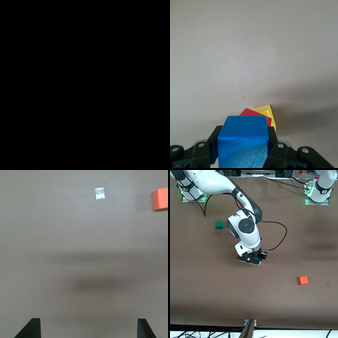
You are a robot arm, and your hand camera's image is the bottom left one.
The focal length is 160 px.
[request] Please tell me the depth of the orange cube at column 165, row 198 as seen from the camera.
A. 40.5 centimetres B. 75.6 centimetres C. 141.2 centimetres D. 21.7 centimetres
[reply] A
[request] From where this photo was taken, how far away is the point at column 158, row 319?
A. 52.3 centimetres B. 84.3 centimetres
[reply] A
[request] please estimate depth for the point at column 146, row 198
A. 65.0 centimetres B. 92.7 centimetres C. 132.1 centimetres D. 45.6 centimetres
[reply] D
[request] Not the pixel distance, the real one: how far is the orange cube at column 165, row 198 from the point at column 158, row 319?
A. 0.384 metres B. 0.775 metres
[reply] A
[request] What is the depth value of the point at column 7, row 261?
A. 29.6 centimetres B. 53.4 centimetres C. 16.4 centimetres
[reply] B
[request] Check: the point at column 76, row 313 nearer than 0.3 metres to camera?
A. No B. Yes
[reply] A
